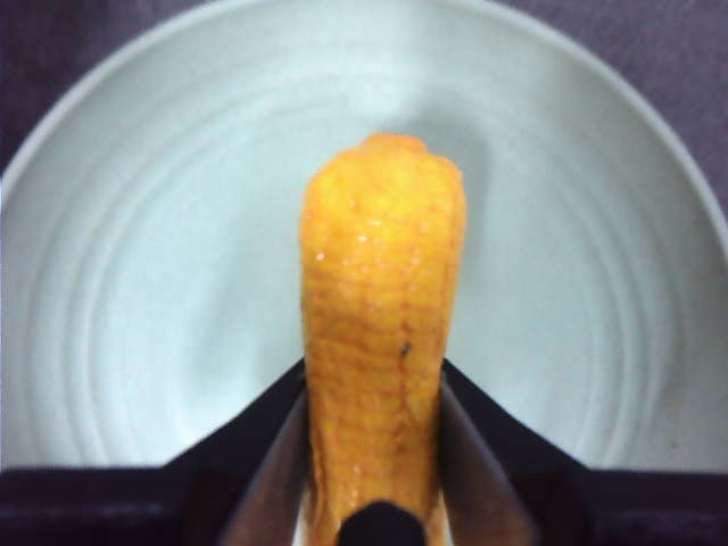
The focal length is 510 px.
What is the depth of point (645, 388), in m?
0.149
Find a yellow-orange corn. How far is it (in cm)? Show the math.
Pixel: (382, 216)
Endpoints: (305, 340), (445, 340)
Size in the image = 445 - 305 = 140 px
Actual size ≈ 2.9 cm
Depth = focal length * actual size / size in the image = 510 * 2.9 / 140 = 10.6 cm
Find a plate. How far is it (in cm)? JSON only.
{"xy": [155, 188], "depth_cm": 14.4}
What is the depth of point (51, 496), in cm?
5.4
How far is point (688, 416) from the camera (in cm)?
14.1
